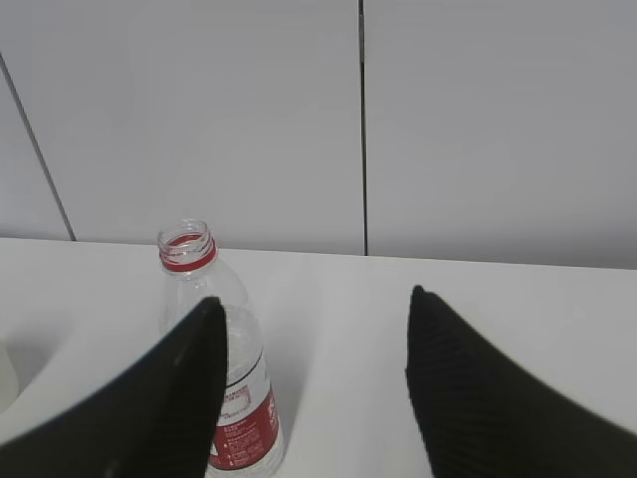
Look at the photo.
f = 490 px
I need to know: is the spot at pixel <606, 52> nearer the camera than the spot at pixel <394, 160> is?
Answer:
yep
I need to know: is the spot at pixel <436, 213> nearer the camera than the bottle at <247, 408> is?
Answer:
nope
I need to know: is the spot at pixel <336, 254> nearer the camera than the spot at pixel <230, 107> is?
Answer:
nope
I need to know: is the spot at pixel <323, 404> nearer the camera than the spot at pixel <79, 349> is?
Answer:
yep
Let me check the distance from the spot at pixel <323, 404> to the spot at pixel <436, 213>.
Answer:
Around 10.2 inches.
